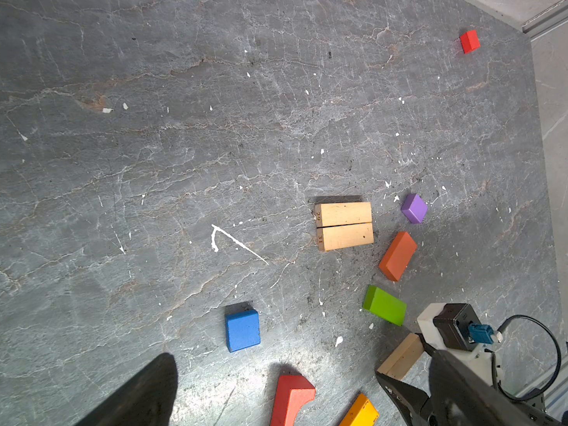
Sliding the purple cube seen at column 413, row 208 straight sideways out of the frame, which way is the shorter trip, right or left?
Right
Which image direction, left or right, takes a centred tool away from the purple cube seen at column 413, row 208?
Left
